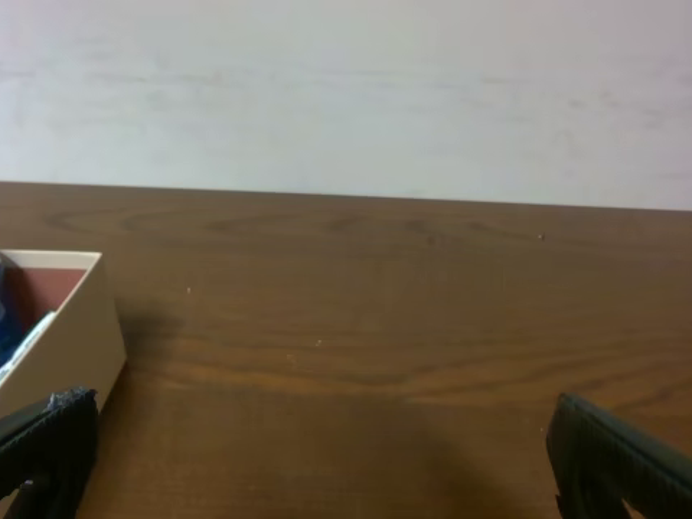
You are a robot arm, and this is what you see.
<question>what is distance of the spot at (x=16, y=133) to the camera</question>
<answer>It's about 571 millimetres away.</answer>
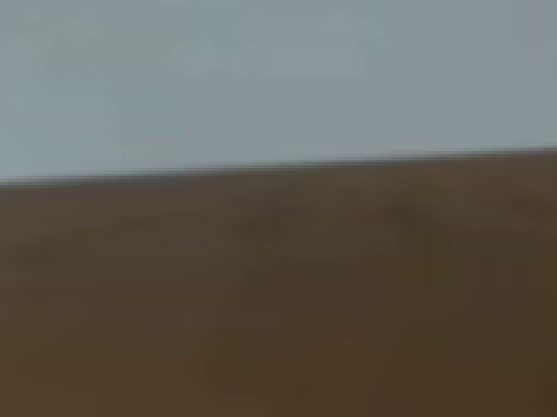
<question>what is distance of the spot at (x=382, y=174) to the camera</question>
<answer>It's about 608 millimetres away.</answer>
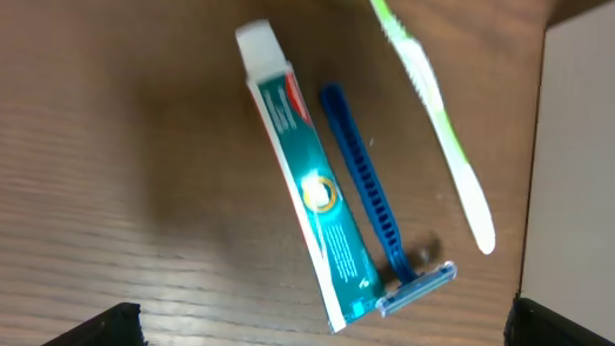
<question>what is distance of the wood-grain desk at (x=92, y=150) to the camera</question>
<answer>It's about 169 millimetres away.</answer>
